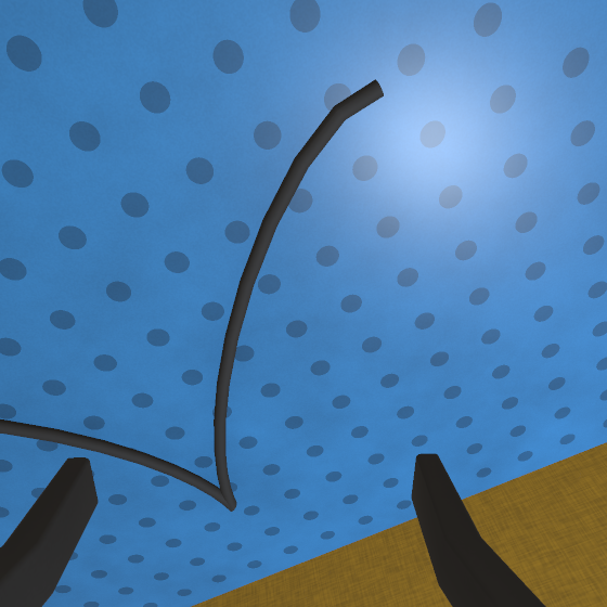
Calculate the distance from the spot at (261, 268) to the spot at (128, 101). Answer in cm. 7.5
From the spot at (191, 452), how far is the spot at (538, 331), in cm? 18.5
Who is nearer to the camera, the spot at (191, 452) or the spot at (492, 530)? spot at (191, 452)
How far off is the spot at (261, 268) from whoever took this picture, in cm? 19.0
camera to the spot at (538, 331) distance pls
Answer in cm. 23.2
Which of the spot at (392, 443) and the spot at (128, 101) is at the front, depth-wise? spot at (128, 101)
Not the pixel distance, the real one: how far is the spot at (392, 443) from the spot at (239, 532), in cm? 11.2
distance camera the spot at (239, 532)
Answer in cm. 28.9
